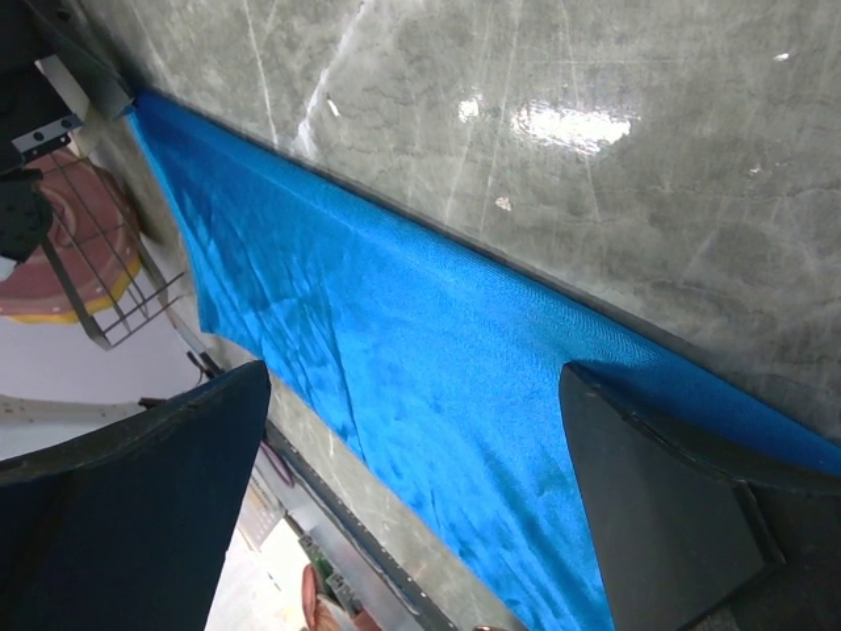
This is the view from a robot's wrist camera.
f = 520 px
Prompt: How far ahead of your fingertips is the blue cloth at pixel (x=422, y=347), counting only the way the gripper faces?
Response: 45mm

